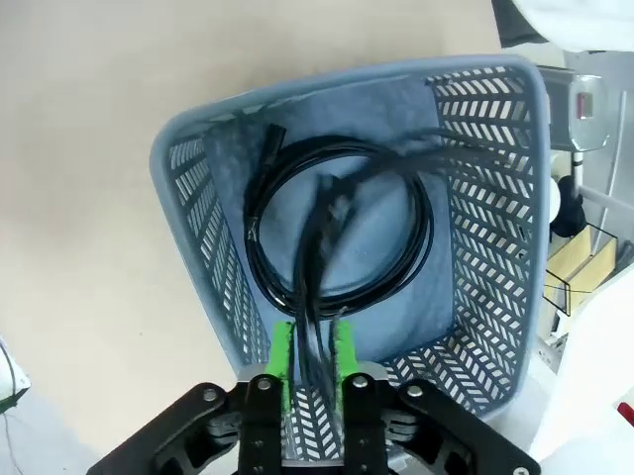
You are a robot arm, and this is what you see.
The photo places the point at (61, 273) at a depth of 271 mm.
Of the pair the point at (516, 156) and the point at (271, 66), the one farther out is the point at (271, 66).
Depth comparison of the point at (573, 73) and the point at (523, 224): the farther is the point at (573, 73).
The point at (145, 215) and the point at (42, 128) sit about 122 mm from each other.
